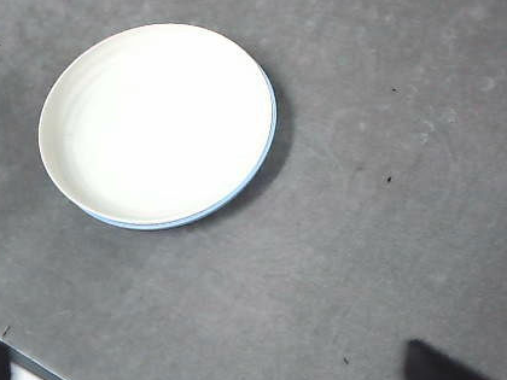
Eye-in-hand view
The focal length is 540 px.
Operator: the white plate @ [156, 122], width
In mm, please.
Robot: 197 mm
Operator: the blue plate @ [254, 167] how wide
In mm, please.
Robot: 198 mm
